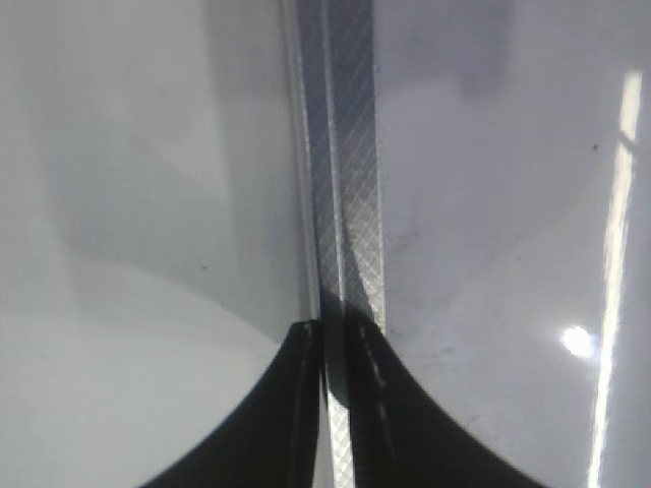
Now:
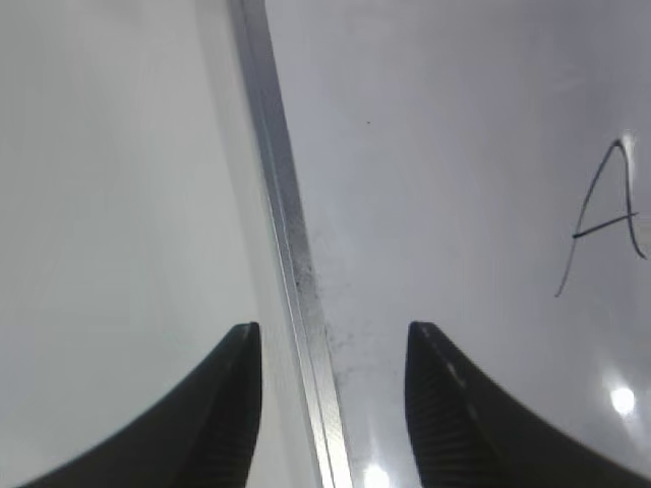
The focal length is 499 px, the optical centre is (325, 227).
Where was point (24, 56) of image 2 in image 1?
out of view
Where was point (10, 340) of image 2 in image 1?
out of view
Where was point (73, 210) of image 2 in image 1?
out of view
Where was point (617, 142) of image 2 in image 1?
out of view
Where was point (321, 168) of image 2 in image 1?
[435, 64]
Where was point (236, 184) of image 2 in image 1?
[233, 81]
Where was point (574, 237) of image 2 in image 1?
out of view
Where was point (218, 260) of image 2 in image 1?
[178, 256]
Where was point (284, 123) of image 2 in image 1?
out of view
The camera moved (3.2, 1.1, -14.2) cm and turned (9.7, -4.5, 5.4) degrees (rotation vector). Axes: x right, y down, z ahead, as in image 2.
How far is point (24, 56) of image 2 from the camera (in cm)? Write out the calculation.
Same point in image 1: out of view, so can't triangulate
Estimated depth ~ 22.4 cm
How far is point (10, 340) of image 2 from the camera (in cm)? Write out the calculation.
Same point in image 1: out of view, so can't triangulate
Estimated depth ~ 24.0 cm
